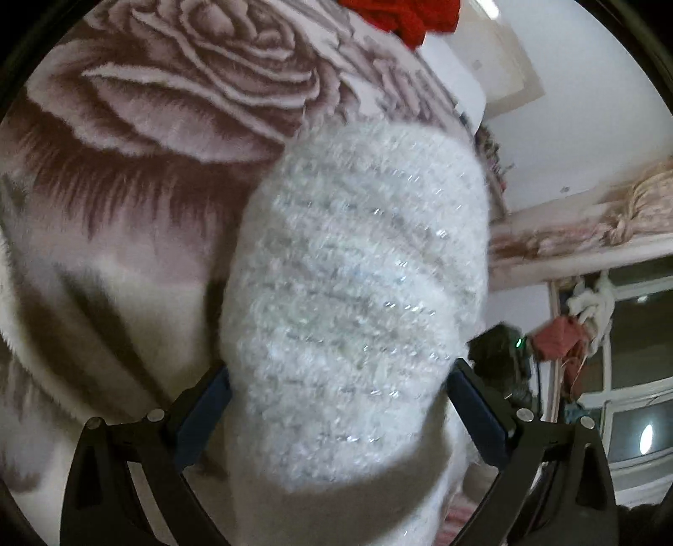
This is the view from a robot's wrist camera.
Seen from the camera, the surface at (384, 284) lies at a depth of 9.1 cm.
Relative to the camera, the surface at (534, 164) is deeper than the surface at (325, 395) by 110.2 cm.
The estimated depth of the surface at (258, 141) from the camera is 17.1 cm.
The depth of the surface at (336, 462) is 8.2 cm.
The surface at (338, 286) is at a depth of 9.1 cm.
